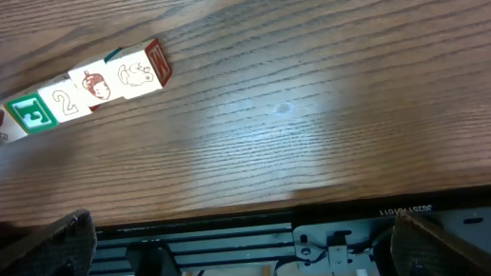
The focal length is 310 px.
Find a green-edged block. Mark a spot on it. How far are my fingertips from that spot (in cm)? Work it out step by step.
Where the fingertips would meet: pixel (241, 227), depth ~ 9.5 cm
Green-edged block: pixel (28, 108), depth ~ 23.0 cm
Forward = object depth - fingertip depth = 23.0 - 9.5 = 13.5 cm
Right of the fingertips ~ -16.0 cm
Down from the fingertips ~ -3.8 cm
Total distance = sqrt(forward**2 + right**2 + down**2) = sqrt(13.5**2 + (-16.0)**2 + (-3.8)**2) = 21.3 cm
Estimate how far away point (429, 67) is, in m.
0.23
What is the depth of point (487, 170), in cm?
27.2
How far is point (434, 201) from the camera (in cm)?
28.0
